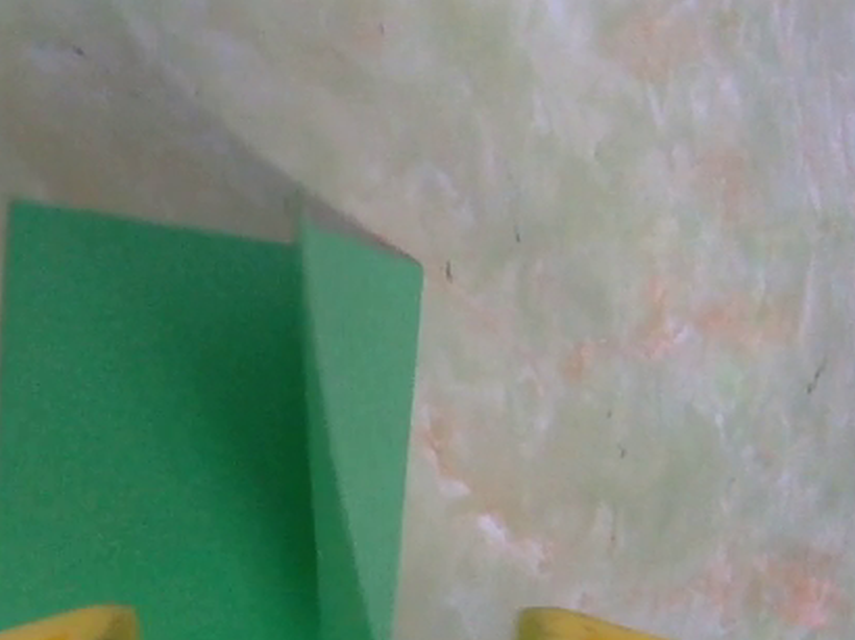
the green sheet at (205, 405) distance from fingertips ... 67 millimeters.
